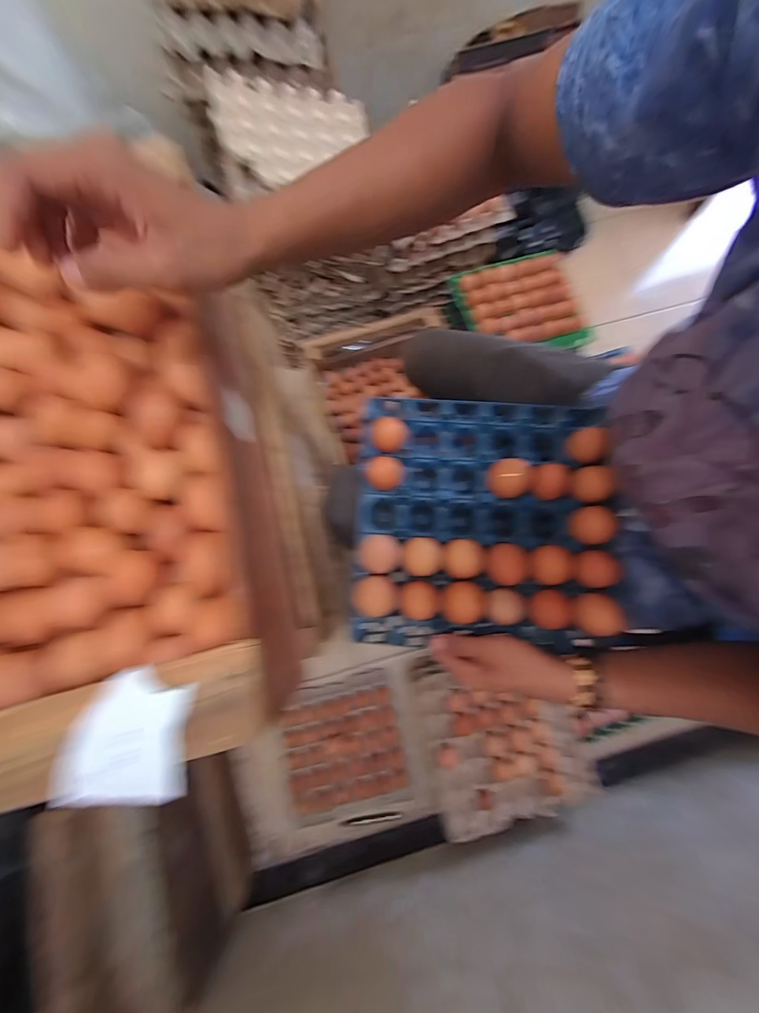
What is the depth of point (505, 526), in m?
0.373
